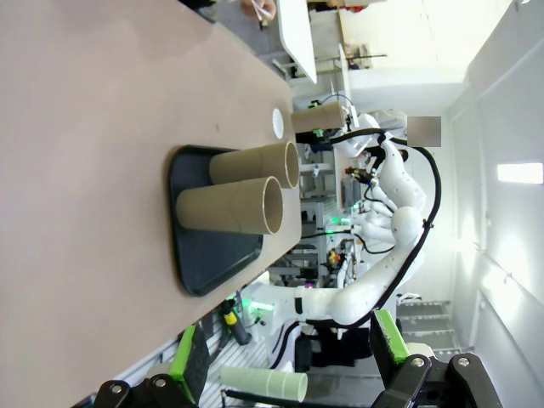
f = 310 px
Prompt: I need to know: is pixel column 325, row 19 nearer the camera than pixel column 351, row 314 is?
Response: Nope.

Prompt: How far from the camera would you say pixel column 411, row 328 is, in m? Round it.
Response: The camera is 4.6 m from pixel column 411, row 328.

Prompt: Pixel column 539, row 146 — depth, in m? Round it.
Response: I'd say 2.1 m.

Prompt: How far from the camera would you say pixel column 489, row 269 is, in m? Round it.
Response: I'd estimate 3.2 m.

Prompt: What's the camera's distance to pixel column 69, row 184, in m? Round it.
Response: Pixel column 69, row 184 sits about 0.3 m away.

